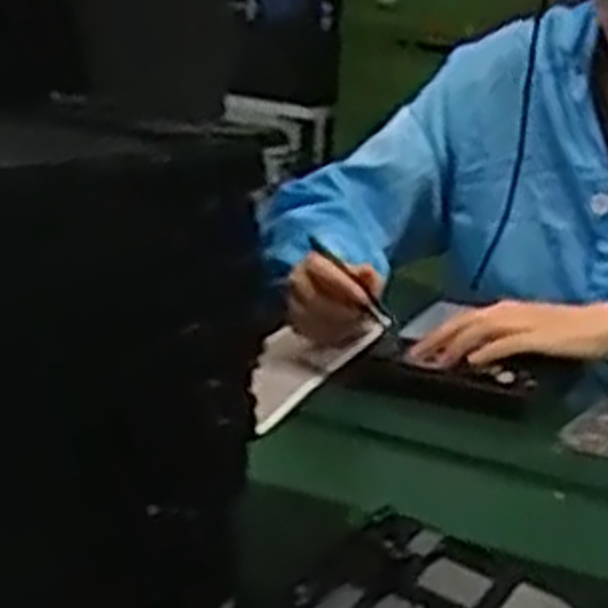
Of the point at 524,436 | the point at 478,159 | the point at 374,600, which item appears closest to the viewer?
the point at 374,600

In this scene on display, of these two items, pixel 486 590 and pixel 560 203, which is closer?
pixel 486 590

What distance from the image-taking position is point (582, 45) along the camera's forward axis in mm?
1421

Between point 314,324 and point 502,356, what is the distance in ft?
0.557

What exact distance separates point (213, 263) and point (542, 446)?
49.4 centimetres

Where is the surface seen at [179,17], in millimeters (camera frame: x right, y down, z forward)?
(-136, -319, 1527)

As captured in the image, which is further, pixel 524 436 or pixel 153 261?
pixel 524 436

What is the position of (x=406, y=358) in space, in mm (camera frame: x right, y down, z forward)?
(86, 46, 1112)

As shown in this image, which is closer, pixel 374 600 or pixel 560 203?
pixel 374 600

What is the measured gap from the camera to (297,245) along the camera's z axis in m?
1.314

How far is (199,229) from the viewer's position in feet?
1.865

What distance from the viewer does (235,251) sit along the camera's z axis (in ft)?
1.929

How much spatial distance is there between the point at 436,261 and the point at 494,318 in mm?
449

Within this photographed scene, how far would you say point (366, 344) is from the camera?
1.201 metres

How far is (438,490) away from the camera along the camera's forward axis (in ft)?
3.173

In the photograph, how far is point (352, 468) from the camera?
3.314 ft

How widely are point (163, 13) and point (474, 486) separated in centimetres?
75.9

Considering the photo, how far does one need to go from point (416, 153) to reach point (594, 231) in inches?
8.57

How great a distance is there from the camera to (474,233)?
4.658ft

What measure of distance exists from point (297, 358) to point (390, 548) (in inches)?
23.08

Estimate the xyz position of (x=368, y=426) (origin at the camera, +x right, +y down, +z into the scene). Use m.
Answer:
(0.051, 0.098, 1.057)

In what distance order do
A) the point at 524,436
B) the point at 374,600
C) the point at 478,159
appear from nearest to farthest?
1. the point at 374,600
2. the point at 524,436
3. the point at 478,159

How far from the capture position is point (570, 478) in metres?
0.952
